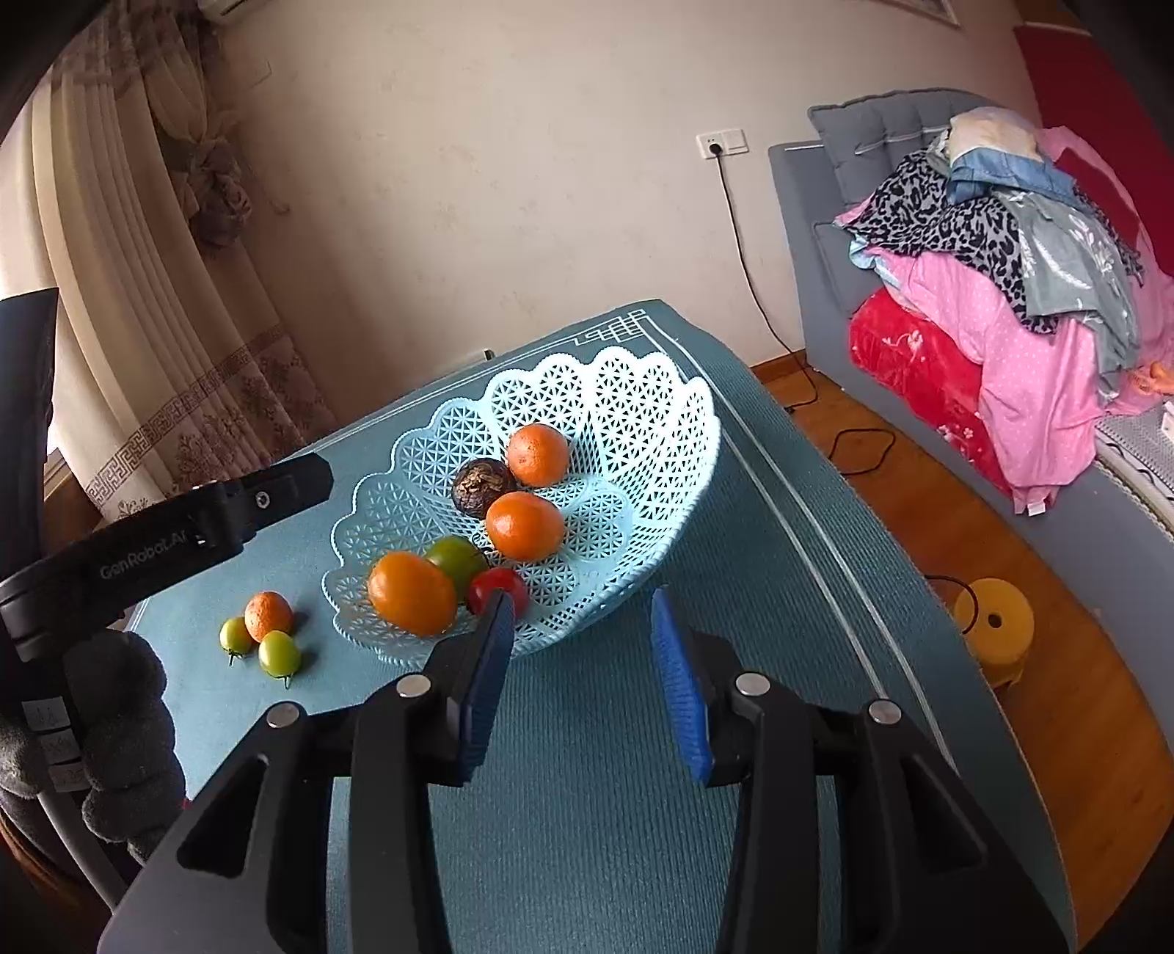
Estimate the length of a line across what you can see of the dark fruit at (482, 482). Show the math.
Real size ≈ 4.0 cm
Edge pixels: (456, 506), (504, 464)
Apparent size = √((504 − 456)² + (506 − 464)²) = 64 px
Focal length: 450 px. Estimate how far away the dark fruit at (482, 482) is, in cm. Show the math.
Distance from the camera = focal length × real size ÷ apparent size = 450 × 4.0 ÷ 64 = 28.1 cm
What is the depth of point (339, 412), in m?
1.429
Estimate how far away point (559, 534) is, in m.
0.226
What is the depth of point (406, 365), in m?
1.391
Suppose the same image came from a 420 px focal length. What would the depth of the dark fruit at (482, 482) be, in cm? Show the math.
Distance from the camera = focal length × real size ÷ apparent size = 420 × 4.0 ÷ 64 = 26.2 cm
